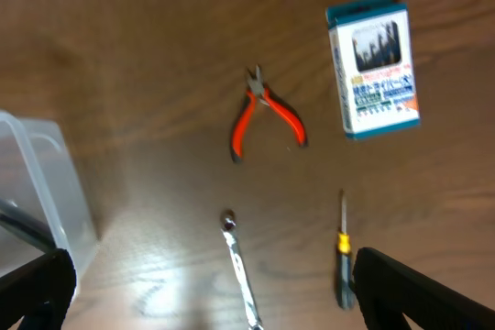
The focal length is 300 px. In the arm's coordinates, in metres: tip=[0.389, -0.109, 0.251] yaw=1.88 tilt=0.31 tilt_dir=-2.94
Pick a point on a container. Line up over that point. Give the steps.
Container: at (5, 151)
Going straight down, the gripper lands at: (201, 166)
Error right in the image ≈ -0.231 m
Error up in the image ≈ 0.016 m
Image right, in the arm's axes = (cos(yaw), sin(yaw)) = (cos(1.88), sin(1.88)) = (-0.304, 0.953)
Image up, in the arm's axes = (-sin(yaw), cos(yaw)) = (-0.953, -0.304)
Move = error right × image right + error up × image up = -0.231 × (-0.304, 0.953) + 0.016 × (-0.953, -0.304) = (0.055, -0.225) m
Target = tip + move = (0.389, -0.109) + (0.055, -0.225) = (0.444, -0.334) m
Distance to move = √(0.055² + (-0.225)²) = 0.232 m
Lined up before the move (within 0.02 m)? 0.232 ≥ 0.02, so no
